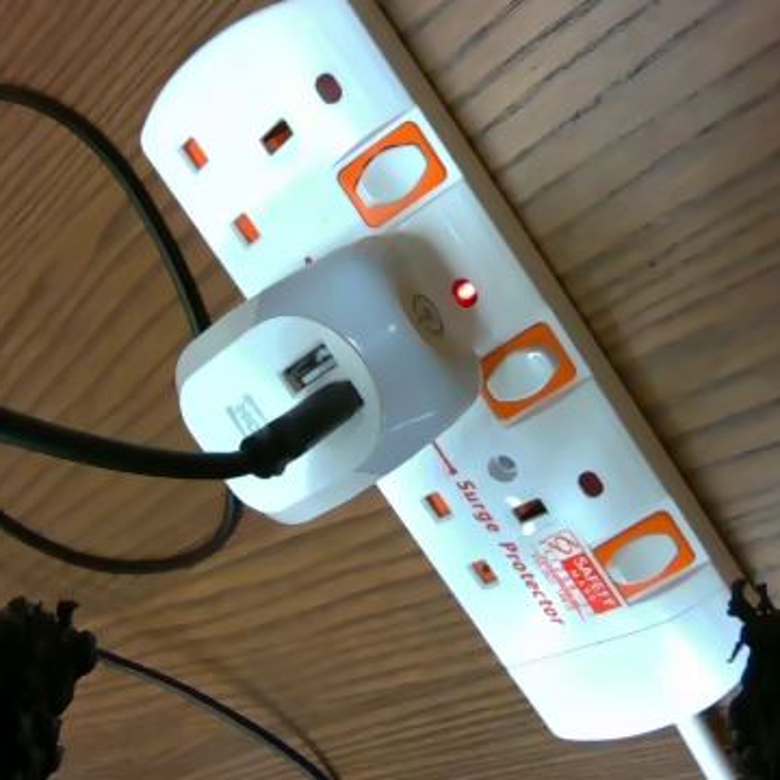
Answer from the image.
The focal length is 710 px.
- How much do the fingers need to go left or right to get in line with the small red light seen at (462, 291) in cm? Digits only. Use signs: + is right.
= 1.1
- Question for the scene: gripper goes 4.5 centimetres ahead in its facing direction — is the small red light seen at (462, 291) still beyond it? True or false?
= true
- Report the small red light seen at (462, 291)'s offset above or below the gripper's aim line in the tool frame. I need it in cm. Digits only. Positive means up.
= 2.4
